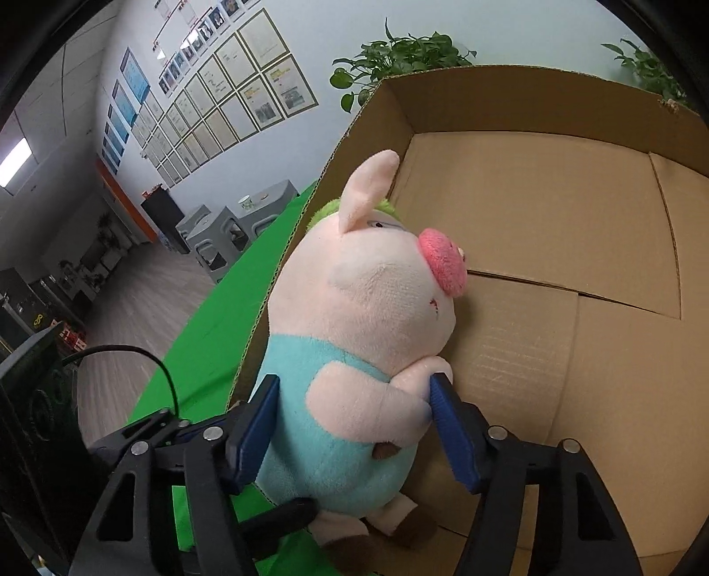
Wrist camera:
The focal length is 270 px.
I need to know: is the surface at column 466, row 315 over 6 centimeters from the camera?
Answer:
Yes.
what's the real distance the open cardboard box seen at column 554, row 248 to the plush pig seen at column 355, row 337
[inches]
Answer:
5.5 inches.
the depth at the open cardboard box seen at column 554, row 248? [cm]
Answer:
13.2 centimeters.
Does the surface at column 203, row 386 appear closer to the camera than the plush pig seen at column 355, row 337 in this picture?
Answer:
No.
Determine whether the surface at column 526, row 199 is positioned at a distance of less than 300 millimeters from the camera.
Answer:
Yes.
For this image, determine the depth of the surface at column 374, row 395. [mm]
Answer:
90 millimeters.
